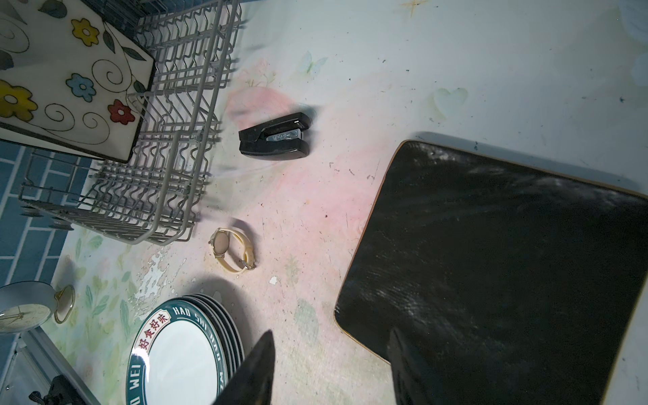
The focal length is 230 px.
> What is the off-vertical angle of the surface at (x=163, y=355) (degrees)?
Approx. 78 degrees.
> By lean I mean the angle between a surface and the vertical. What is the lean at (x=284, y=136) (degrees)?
Approx. 78 degrees.
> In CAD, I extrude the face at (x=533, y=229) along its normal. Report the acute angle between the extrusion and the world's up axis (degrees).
Approx. 4 degrees.
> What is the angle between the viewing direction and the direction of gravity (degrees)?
Approx. 25 degrees.
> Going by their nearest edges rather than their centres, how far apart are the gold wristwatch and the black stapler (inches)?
Approx. 3.8 inches.
